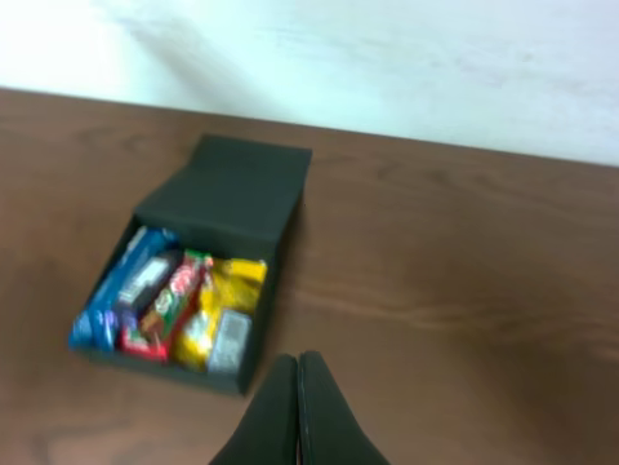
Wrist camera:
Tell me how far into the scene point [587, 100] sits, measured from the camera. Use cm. Seen from the camera, point [587, 100] lies at a depth of 65.8 cm.
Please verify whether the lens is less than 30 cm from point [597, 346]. no
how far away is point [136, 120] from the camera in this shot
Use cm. Seen from the camera, point [136, 120] lies at a depth of 75.3 cm.
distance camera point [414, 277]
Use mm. Point [414, 277] lies at roughly 592 mm from the camera.
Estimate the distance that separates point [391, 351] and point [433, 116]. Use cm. The distance from point [391, 351] to point [433, 116] is 41.1 cm.
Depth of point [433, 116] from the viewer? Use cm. From where the picture was taken, point [433, 116] is about 72.2 cm away.
